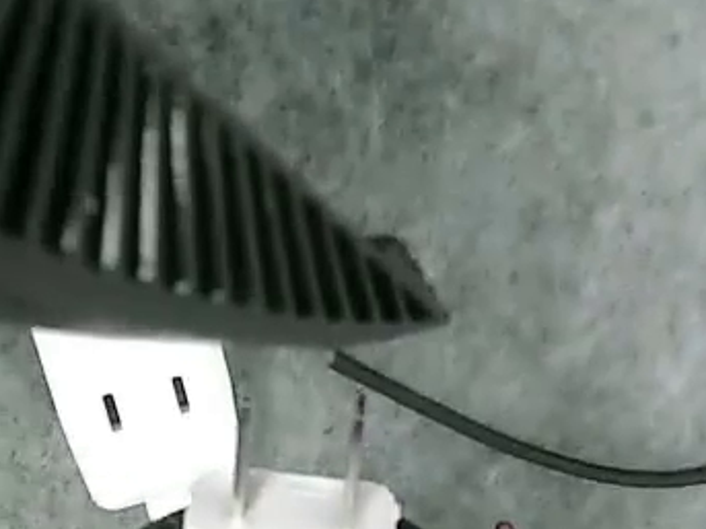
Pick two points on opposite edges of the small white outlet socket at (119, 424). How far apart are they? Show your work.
Actual size ≈ 3.0 cm
Edge pixels: (57, 419), (236, 434)
Apparent size = √((236 − 57)² + (434 − 419)²) = 180 px
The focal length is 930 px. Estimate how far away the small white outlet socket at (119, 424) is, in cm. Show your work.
Depth = focal length × actual size / apparent size = 930 × 3.0 / 180 = 15.5 cm
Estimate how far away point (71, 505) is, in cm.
17.9
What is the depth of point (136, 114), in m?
0.06
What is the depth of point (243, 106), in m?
0.17
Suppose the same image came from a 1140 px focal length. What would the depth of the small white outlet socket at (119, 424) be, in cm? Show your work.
Depth = focal length × actual size / apparent size = 1140 × 3.0 / 180 = 19.0 cm
